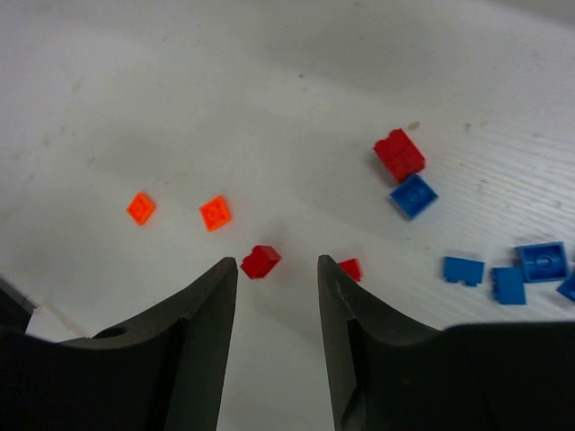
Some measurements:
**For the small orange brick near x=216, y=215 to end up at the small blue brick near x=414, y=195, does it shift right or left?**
Right

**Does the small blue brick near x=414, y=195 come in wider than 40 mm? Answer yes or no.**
No

